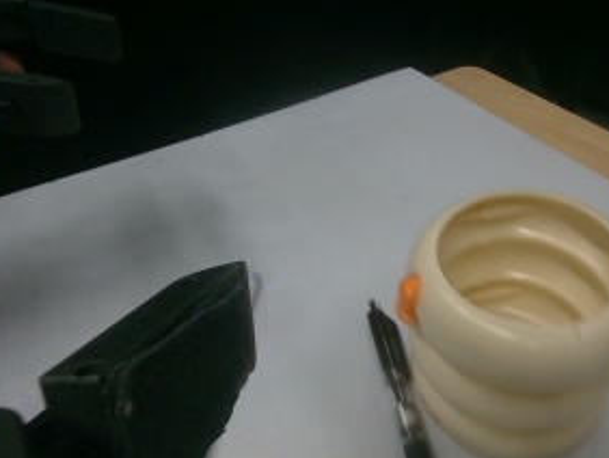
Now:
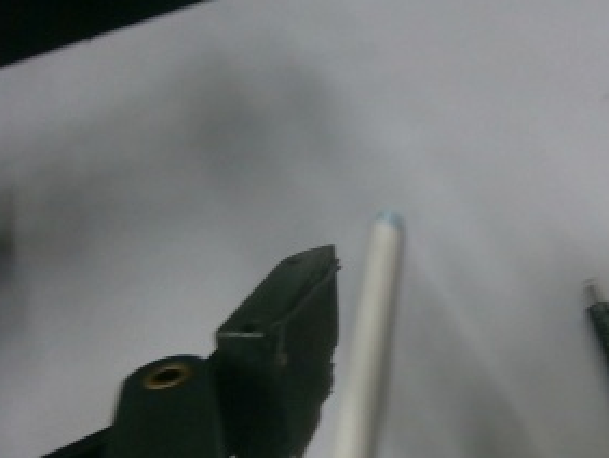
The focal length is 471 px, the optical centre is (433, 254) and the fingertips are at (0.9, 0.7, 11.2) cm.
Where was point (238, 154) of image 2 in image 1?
[153, 249]
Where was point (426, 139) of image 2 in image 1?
[283, 230]
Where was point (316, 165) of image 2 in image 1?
[206, 251]
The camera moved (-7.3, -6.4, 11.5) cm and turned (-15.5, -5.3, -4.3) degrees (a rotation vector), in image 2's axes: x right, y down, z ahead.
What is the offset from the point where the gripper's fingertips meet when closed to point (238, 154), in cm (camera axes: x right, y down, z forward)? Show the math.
In image 1: (153, 249)
Lens distortion: small
Corrected for the turn = (153, 249) rotated by (15.5, 5.3, 4.3) degrees = (204, 102)
Parallax in y = 102 - 154 = -52 px
Pixels from centre = 102 - 254 = -152 px
Depth = (focal length * move down - pixels from centre * move ahead) / parallax = (471 * (-6.4) - (-152) * 11.5) / (-52) = (-3014.4 - (-1748)) / (-52) = -1266.4 / (-52) = 24.4 cm
Right of the camera = (x - centre x) * depth / focal length = (238 - 433) * 24.4 / 471 = -10.1 cm
Down from the camera = (y - centre y) * depth / focal length = (154 - 254) * 24.4 / 471 = -5.2 cm
Offset = (right, down, depth) - fingertips = (-10.1, -5.2, 24.4) - (0.9, 0.7, 11.2) = (-11.0, -5.9, 13.2) cm
If I closed now, would that point be between the fingertips? no
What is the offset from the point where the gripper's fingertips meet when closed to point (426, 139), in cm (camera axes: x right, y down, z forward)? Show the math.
In image 1: (283, 230)
Lens distortion: small
Corrected for the turn = (283, 230) rotated by (15.5, 5.3, 4.3) degrees = (330, 89)
Parallax in x = 330 - 426 = -96 px
Pixels from centre = 330 - 433 = -103 px
Depth = (focal length * move right - pixels from centre * move ahead) / parallax = (471 * (-7.3) - (-103) * 11.5) / (-96) = (-3438.3 - (-1184.5)) / (-96) = -2253.8 / (-96) = 23.5 cm
Right of the camera = (x - centre x) * depth / focal length = (426 - 433) * 23.5 / 471 = -0.3 cm
Down from the camera = (y - centre y) * depth / focal length = (139 - 254) * 23.5 / 471 = -5.7 cm
Offset = (right, down, depth) - fingertips = (-0.3, -5.7, 23.5) - (0.9, 0.7, 11.2) = (-1.2, -6.4, 12.3) cm
If I closed now, would that point be between the fingertips? no
